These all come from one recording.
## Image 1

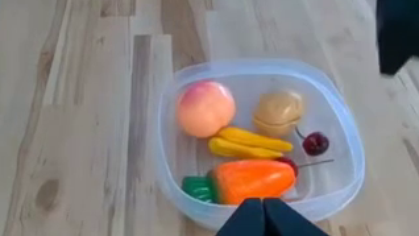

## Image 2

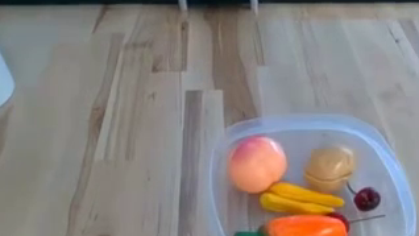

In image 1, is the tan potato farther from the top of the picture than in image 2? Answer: no
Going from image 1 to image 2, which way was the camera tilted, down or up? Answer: up
